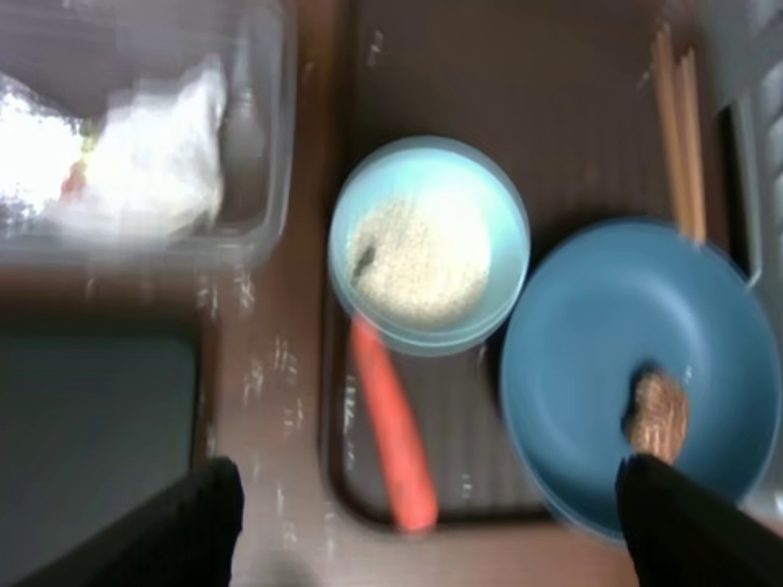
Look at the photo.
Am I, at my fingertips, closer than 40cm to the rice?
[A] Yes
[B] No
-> [A]
